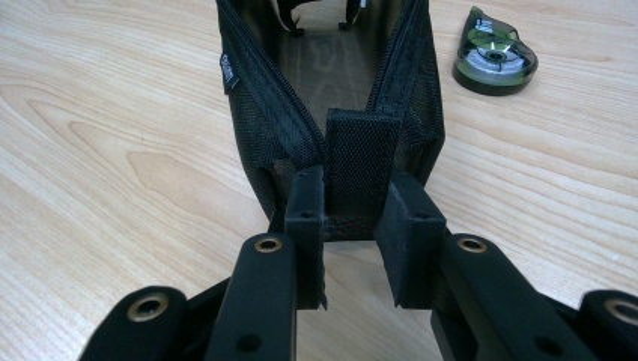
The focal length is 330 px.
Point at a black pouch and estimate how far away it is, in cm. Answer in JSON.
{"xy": [331, 86], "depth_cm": 22.0}
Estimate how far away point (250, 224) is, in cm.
15.8
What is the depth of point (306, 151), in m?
0.097
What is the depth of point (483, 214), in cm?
15.5
